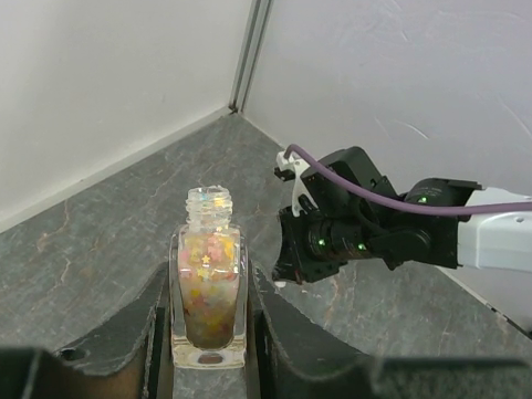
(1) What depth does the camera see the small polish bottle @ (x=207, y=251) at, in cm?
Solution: 11.1 cm.
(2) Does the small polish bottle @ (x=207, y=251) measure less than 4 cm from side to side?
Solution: Yes.
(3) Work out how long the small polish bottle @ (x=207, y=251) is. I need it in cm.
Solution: 4.9 cm.
